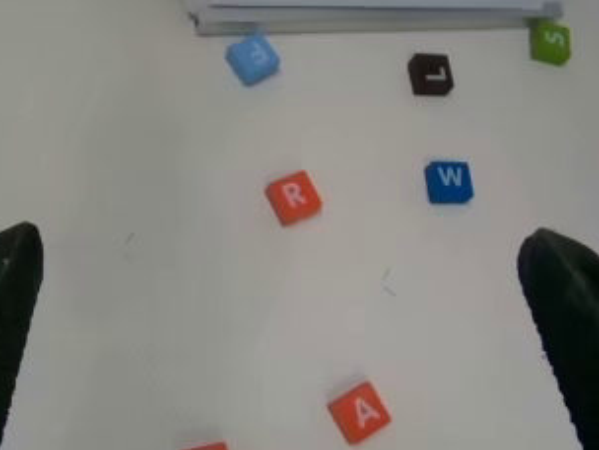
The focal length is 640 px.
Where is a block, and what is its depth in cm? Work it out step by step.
Position in the image: (359, 411)
Edges: (339, 425), (380, 401)
Apparent size = √((380 - 339)² + (425 - 401)²) = 48 px
True size ≈ 3.1 cm
Distance from the camera = focal length · true size / apparent size = 640 · 3.1 / 48 = 41.3 cm
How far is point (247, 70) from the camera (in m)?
0.476
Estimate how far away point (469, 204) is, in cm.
49.3
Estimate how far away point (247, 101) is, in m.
0.481
